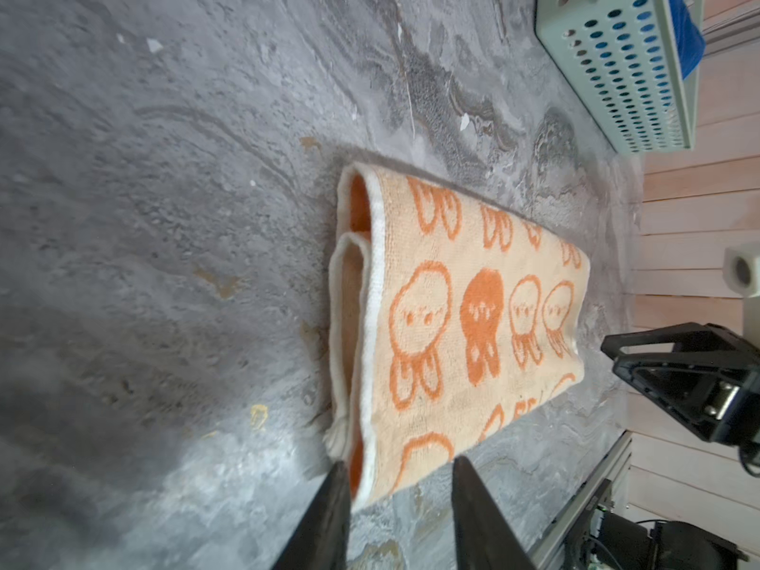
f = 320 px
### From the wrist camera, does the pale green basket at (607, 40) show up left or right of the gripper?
right

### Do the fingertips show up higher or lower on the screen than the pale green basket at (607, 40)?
Lower.

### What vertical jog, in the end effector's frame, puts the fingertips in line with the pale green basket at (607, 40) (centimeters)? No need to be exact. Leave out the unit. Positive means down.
-14

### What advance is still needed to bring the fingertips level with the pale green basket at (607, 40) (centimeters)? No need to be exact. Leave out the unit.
25

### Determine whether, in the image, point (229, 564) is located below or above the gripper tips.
Below.

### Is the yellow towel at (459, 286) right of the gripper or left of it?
right

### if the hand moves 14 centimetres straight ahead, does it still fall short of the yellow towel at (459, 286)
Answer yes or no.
No.

